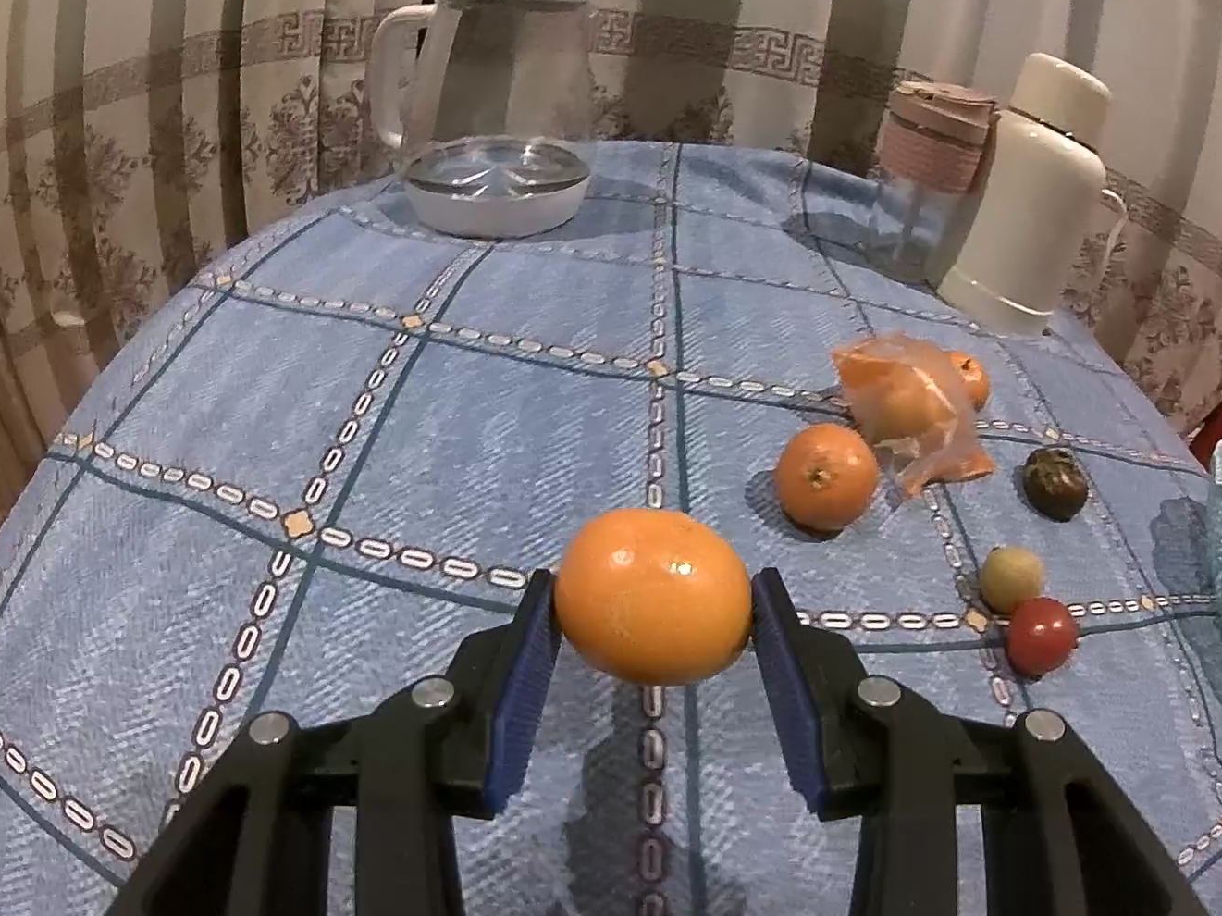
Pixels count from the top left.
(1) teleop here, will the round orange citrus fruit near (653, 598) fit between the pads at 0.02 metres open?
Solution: No.
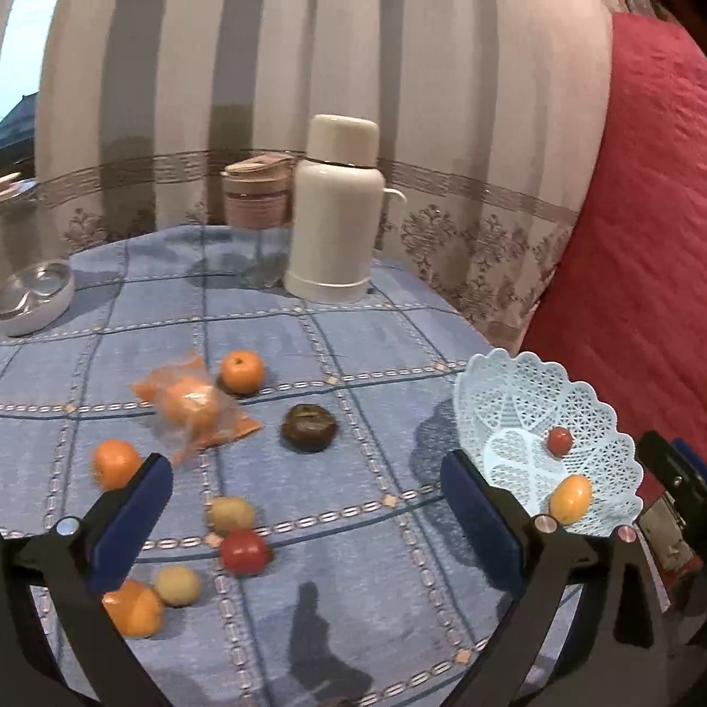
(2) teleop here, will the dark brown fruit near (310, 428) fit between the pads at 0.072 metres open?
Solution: Yes.
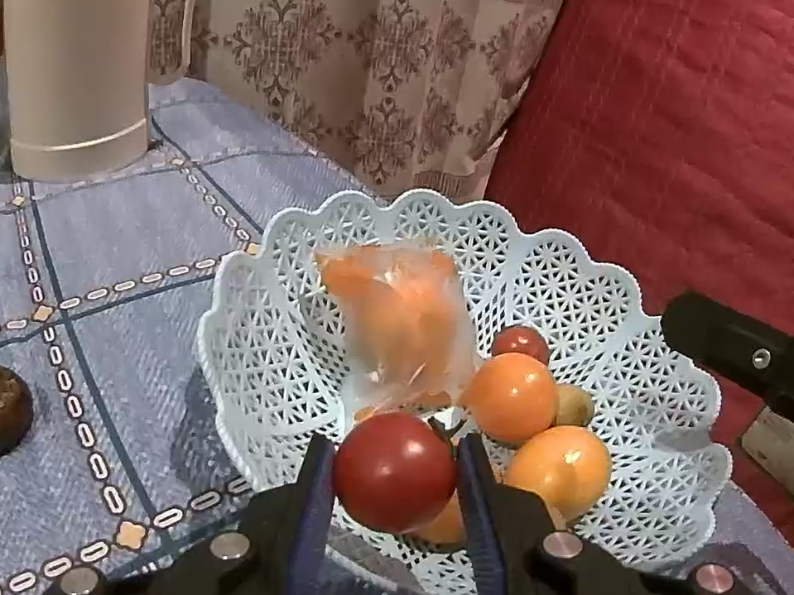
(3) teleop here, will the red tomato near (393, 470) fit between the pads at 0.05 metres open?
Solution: Yes.
